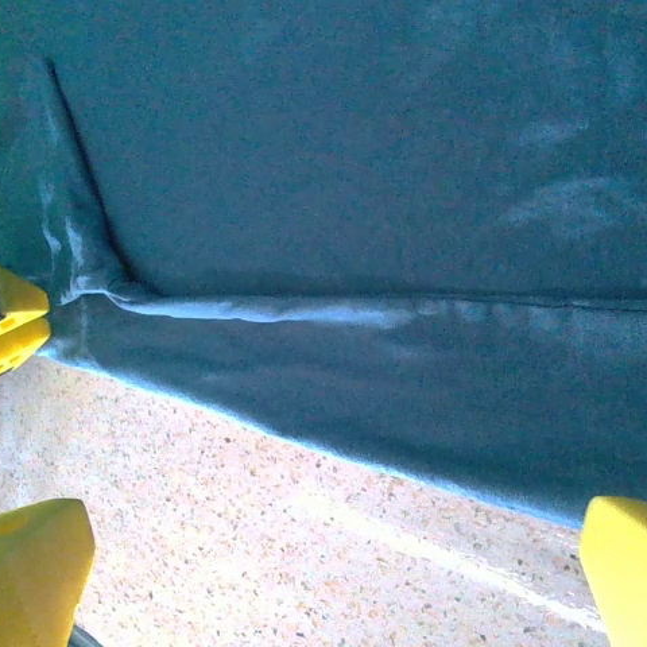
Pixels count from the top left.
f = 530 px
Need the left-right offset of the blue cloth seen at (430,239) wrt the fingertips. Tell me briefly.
4.3 cm to the right.

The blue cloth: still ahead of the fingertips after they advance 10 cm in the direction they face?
yep

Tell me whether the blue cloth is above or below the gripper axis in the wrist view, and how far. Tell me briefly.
Offset is 0.6 cm up.

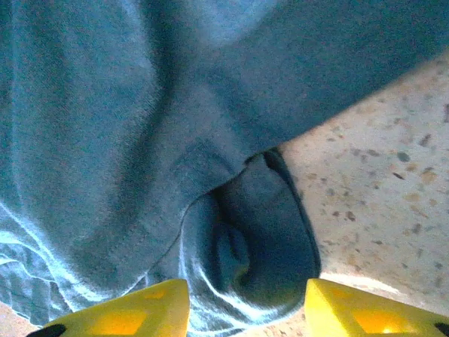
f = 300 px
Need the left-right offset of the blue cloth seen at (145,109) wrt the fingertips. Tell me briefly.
4.0 cm to the left.

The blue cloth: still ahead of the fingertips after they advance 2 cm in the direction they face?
yep

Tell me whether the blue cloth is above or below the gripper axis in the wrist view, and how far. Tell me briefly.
Offset is 4.7 cm up.

